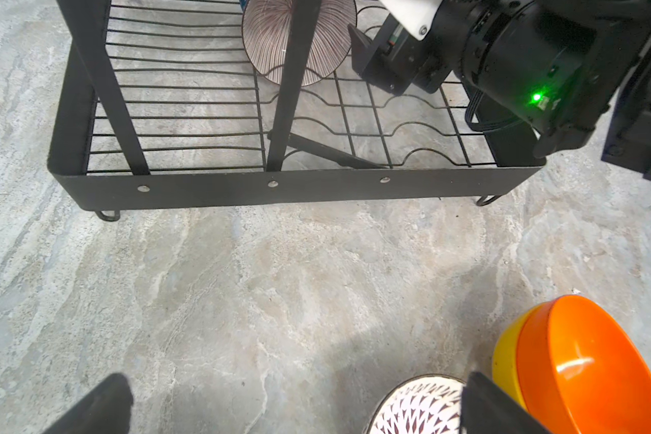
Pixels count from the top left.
Q: Suppose you stand behind the camera facing the same way. Which shoulder, right or left, is the yellow bowl at (506,348) farther from?
A: left
Q: Which side of the frame should the arm head for if it wants to touch the orange bowl at (590,391): right or left?
A: right
